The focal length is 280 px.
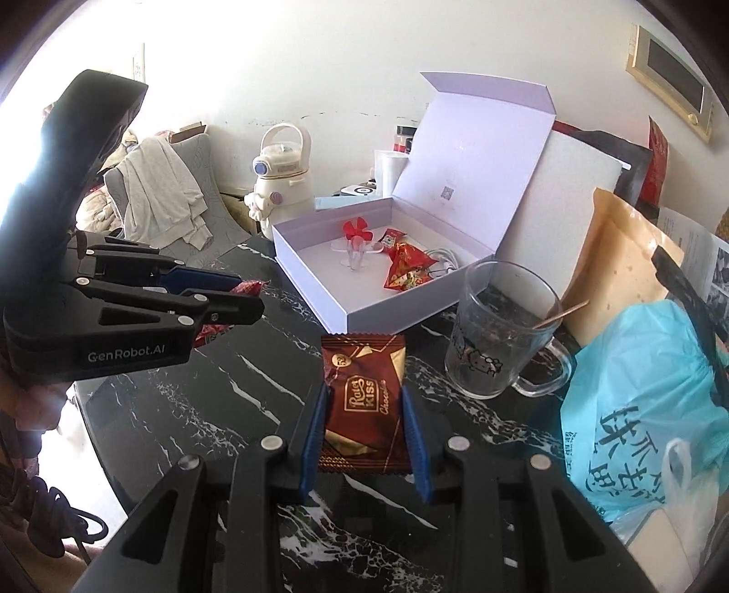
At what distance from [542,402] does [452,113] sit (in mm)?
432

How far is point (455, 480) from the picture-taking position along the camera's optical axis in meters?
0.064

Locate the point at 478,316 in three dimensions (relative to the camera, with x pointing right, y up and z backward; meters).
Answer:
(0.083, 0.000, -0.190)

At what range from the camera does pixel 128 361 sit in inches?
2.90

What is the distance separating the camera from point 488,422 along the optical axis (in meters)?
0.233

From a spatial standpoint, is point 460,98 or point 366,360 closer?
point 366,360

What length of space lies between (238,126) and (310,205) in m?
0.750

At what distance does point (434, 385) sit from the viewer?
10.39 inches

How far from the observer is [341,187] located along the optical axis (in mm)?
750

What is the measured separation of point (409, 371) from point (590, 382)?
0.621 feet

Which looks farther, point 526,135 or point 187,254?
point 187,254

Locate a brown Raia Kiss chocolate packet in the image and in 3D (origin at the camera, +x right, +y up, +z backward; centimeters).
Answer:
[361,402], at (-0.1, -3.5, -11.2)

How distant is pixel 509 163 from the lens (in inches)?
11.64

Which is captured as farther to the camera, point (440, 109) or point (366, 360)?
point (440, 109)

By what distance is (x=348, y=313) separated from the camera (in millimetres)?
249

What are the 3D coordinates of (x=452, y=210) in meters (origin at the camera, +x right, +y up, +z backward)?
(0.131, 0.154, -0.376)

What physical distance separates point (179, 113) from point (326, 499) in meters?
1.653

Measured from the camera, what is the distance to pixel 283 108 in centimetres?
67.0
